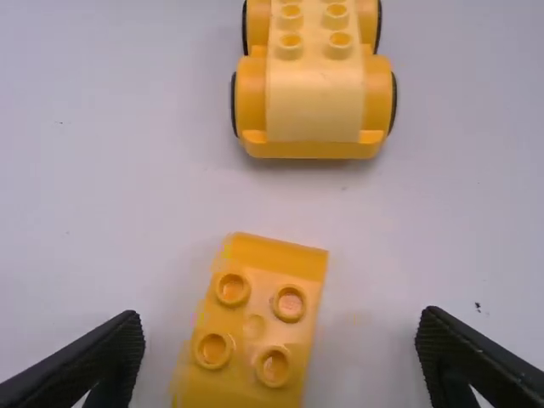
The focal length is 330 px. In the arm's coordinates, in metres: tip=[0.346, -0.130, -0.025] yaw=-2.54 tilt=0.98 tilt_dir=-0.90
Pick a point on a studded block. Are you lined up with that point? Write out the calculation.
Studded block: pixel (255, 332)
Going straight down, the gripper lands at: (280, 327)
Error right in the image ≈ -0.005 m
Error up in the image ≈ -0.002 m
Image right, in the arm's axes = (cos(yaw), sin(yaw)) = (cos(-2.54), sin(-2.54)) = (-0.824, -0.566)
Image up, in the arm's axes = (-sin(yaw), cos(yaw)) = (0.566, -0.824)
Move = error right × image right + error up × image up = -0.005 × (-0.824, -0.566) + (-0.002) × (0.566, -0.824) = (0.003, 0.004) m
Goal = tip + move = (0.346, -0.130) + (0.003, 0.004) = (0.349, -0.126) m
Length of the move = √(0.003² + 0.004²) = 0.005 m
Lined up (within 0.02 m)? 0.005 < 0.02, so yes
